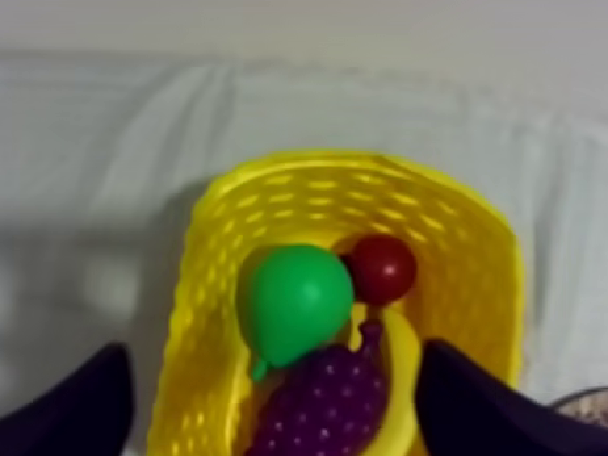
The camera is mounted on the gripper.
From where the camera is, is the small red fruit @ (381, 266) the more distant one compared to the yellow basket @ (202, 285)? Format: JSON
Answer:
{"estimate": true}
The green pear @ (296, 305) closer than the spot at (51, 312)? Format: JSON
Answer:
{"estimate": true}
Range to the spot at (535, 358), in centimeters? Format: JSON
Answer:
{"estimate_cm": 38.6}
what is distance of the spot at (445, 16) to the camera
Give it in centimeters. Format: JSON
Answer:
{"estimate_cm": 38.1}
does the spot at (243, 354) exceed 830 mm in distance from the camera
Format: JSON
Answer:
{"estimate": false}
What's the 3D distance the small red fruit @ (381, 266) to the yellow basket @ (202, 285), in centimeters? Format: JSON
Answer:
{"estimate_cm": 13.1}
